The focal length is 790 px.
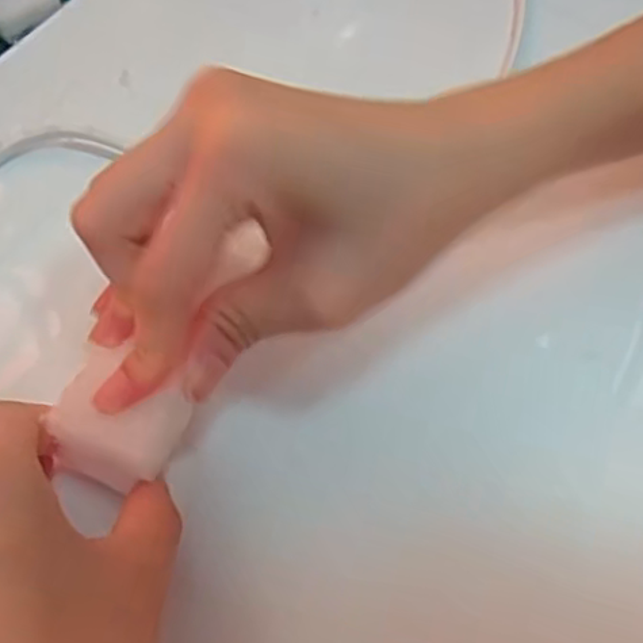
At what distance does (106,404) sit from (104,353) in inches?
0.76

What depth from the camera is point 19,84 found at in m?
0.301

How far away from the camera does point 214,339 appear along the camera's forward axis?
0.205 metres

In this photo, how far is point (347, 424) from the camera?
245mm

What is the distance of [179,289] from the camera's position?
0.185 meters

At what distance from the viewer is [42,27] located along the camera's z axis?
323 millimetres

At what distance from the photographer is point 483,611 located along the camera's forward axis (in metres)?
0.227

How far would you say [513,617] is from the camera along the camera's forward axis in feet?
0.741

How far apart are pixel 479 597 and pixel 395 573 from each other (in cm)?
2.4

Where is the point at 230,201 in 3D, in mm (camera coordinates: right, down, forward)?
(-21, -27, 178)

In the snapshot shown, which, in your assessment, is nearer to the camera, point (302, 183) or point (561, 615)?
point (302, 183)

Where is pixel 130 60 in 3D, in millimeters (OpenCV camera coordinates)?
(-77, -106, 317)

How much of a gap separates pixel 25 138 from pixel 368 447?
16.6 cm

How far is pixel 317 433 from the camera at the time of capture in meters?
0.242

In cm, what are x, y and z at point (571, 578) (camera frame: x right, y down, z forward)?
(7.1, 7.4, 23.1)

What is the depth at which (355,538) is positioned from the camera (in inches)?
9.13

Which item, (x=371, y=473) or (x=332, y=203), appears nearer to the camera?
(x=332, y=203)

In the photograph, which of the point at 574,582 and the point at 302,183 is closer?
the point at 302,183

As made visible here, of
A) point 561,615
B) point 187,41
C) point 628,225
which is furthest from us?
point 187,41

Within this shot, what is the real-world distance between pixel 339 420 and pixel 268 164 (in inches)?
3.76

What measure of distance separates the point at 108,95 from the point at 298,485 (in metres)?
0.171

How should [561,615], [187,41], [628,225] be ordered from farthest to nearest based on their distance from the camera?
[187,41] → [628,225] → [561,615]

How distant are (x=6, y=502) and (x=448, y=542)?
0.443ft
